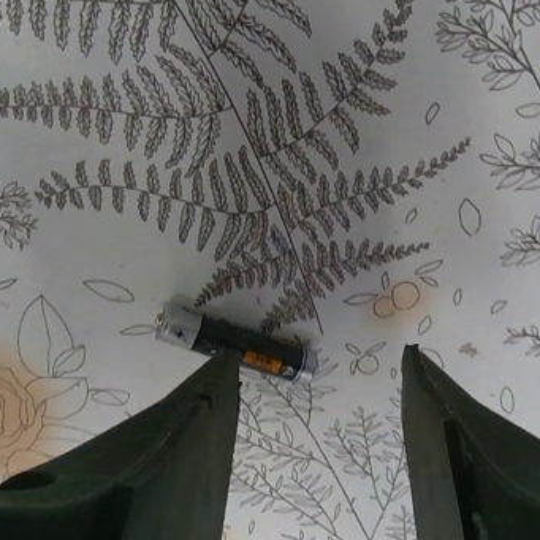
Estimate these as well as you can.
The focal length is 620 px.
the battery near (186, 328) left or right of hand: Left
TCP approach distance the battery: 9 mm
